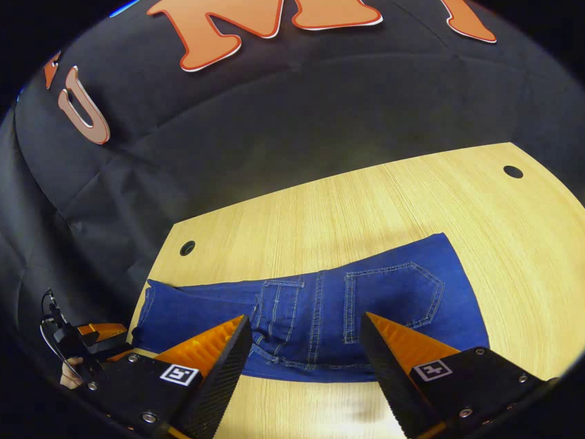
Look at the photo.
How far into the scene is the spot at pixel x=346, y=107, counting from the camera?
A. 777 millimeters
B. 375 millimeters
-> B.
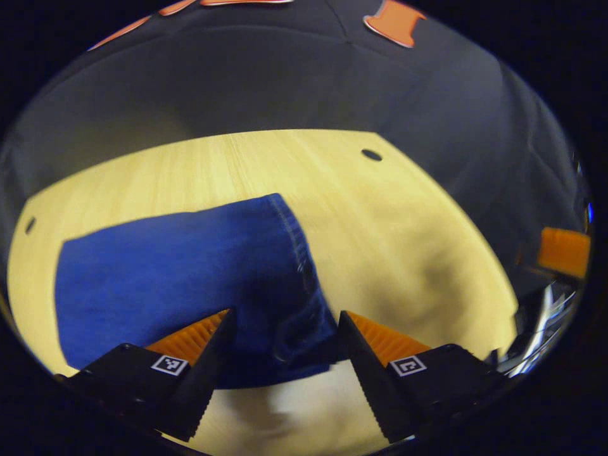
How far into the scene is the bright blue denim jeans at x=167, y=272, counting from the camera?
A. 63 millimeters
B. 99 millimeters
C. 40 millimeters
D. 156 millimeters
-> D.
